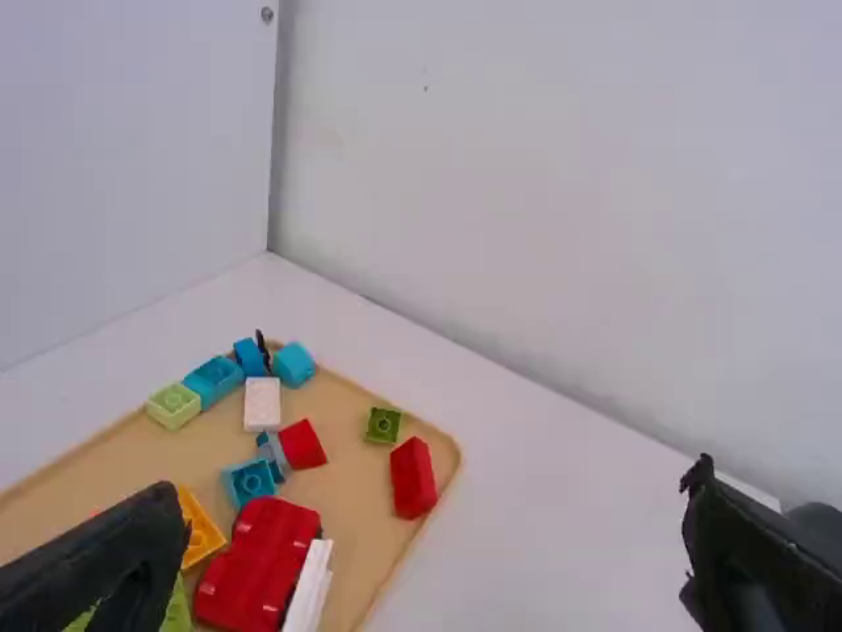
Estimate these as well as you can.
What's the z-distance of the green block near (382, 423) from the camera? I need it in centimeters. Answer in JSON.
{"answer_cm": 49.8}
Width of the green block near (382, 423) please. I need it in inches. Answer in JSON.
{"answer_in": 1.3}
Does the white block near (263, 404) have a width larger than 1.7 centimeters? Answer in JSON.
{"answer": true}
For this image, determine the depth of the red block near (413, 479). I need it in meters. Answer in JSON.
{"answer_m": 0.436}
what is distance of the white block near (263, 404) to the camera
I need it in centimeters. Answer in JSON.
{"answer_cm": 48.7}
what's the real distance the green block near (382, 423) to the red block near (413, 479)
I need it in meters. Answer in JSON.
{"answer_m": 0.079}
